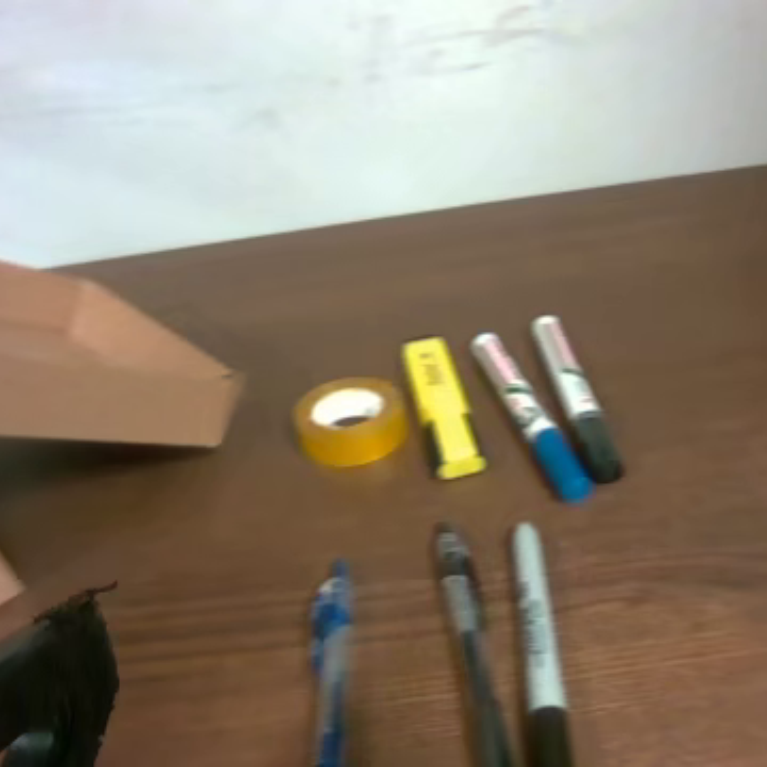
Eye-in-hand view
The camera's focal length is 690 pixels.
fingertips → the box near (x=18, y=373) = 269 millimeters
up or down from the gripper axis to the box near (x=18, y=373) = Down
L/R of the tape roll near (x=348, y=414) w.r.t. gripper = Left
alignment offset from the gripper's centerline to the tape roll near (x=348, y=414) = Left by 59 millimeters, down by 101 millimeters
